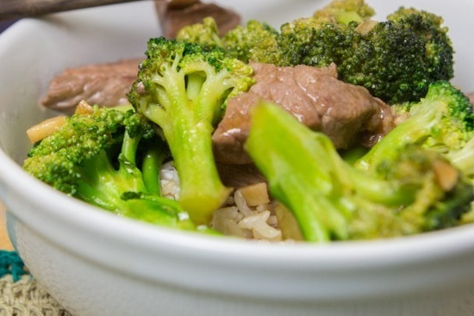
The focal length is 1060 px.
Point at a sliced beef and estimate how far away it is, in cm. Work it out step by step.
Location: (306, 106)
Endpoints: (225, 113), (385, 104)
Apparent span = sqrt((385 - 225)^2 + (113 - 104)^2) = 160 px
Real span: about 4.6 cm
Depth = focal length * real span / apparent span = 1060 * 4.6 / 160 = 30.5 cm
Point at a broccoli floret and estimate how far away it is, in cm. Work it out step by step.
Location: (350, 187)
Endpoints: (246, 151), (460, 214)
Apparent span = sqrt((460 - 246)^2 + (214 - 151)^2) = 223 px
Real span: about 5.6 cm
Depth = focal length * real span / apparent span = 1060 * 5.6 / 223 = 26.6 cm
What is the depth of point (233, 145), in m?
0.29
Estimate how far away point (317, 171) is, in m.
0.27
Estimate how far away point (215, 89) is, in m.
0.31
